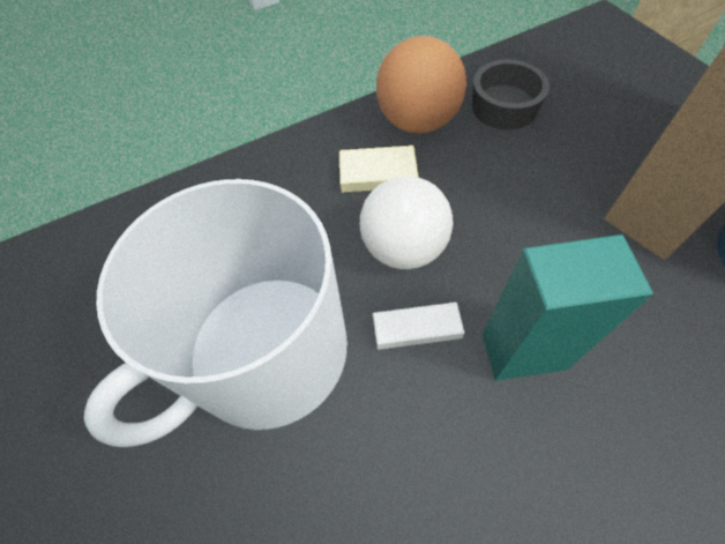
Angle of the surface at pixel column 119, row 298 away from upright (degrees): 0 degrees
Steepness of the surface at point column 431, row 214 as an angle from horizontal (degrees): 37 degrees
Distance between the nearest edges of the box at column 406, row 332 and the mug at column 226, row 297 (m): 0.018 metres
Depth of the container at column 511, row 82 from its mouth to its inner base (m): 0.019 metres
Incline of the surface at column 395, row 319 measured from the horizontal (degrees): 0 degrees
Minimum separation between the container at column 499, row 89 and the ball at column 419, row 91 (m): 0.012 metres
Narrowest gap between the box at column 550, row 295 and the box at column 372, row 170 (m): 0.120 metres
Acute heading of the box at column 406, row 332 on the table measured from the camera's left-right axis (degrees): 7 degrees
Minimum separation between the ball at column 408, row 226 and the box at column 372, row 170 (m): 0.026 metres
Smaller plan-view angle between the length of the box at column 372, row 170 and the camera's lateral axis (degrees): 3 degrees
